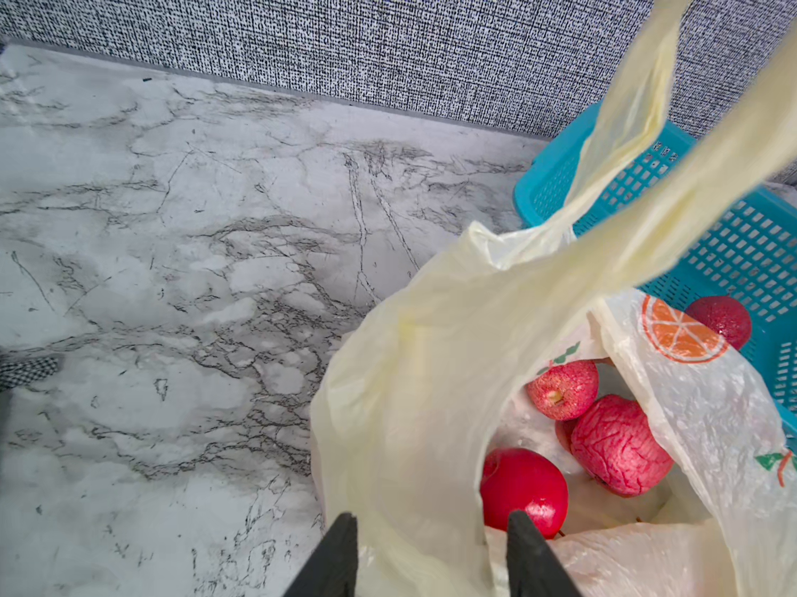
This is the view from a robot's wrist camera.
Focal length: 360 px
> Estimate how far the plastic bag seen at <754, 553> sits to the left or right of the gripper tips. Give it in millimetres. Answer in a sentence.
The left/right displacement of the plastic bag seen at <754, 553> relative to the tool tip is 176 mm to the right.
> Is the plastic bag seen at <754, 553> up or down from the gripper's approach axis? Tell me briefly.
Move the gripper down.
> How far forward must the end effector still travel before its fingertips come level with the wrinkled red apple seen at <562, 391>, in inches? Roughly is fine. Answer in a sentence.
Counting only the direction the gripper points, the wrinkled red apple seen at <562, 391> is ahead of the jaw tips by 6 in.
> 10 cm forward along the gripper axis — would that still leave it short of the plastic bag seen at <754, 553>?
no
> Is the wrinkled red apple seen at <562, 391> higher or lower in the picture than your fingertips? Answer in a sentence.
In the picture, the wrinkled red apple seen at <562, 391> appears higher than the fingertips.
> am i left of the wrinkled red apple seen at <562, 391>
yes
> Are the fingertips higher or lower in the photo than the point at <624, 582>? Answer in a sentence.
The fingertips are higher in the photo.
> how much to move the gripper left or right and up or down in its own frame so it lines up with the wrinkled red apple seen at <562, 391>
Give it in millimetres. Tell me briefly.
It's 99 mm to the right and 71 mm down.
